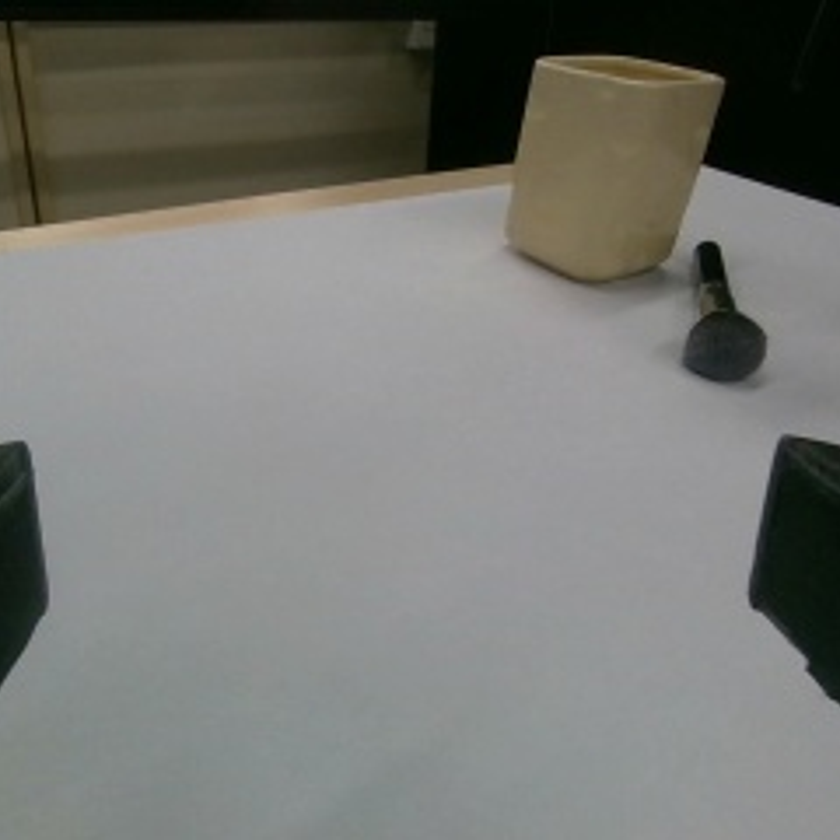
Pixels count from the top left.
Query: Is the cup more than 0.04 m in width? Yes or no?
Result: Yes.
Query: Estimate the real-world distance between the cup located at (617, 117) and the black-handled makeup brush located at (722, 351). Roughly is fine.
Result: The cup located at (617, 117) and the black-handled makeup brush located at (722, 351) sit about 0.13 m from each other.
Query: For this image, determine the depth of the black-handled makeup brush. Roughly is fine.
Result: The black-handled makeup brush is at a depth of 0.34 m.
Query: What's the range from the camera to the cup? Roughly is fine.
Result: In camera coordinates, the cup has a depth of 0.38 m.
